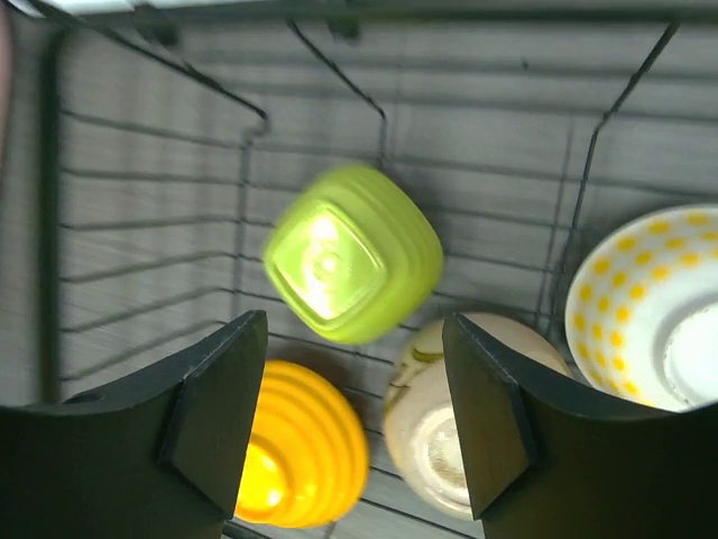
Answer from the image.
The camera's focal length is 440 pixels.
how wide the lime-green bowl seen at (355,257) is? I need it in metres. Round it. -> 0.09
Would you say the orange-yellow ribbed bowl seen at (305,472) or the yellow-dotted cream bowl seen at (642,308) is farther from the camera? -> orange-yellow ribbed bowl
